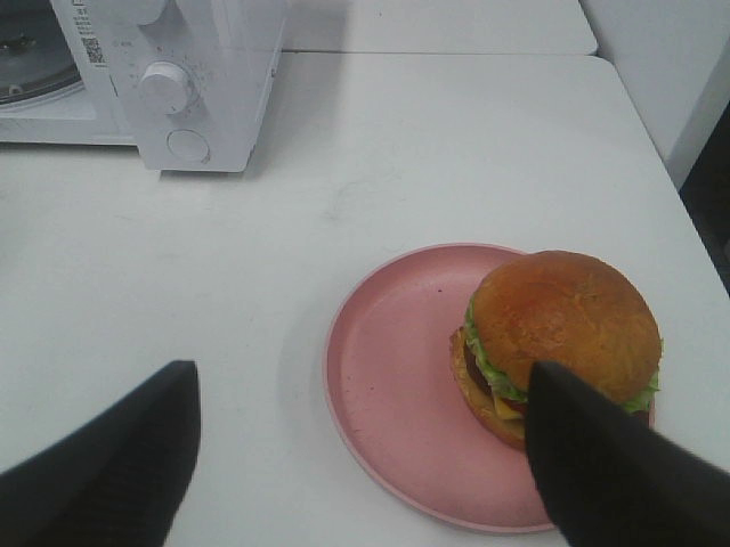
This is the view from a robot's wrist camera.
- how far past the point at x=244, y=474 is the point at x=662, y=50, depth-wise
I need it in metres. Number only.
= 0.218
- The point at x=165, y=43 — depth? I need it in metres. Number only.
= 0.433
- In the actual world, the point at x=305, y=367 is how far from the point at x=165, y=43? I need it in metres. Number only.
= 0.264
- Out of the point at x=208, y=117 and the point at x=501, y=522, which one is the farther away?
= point at x=208, y=117
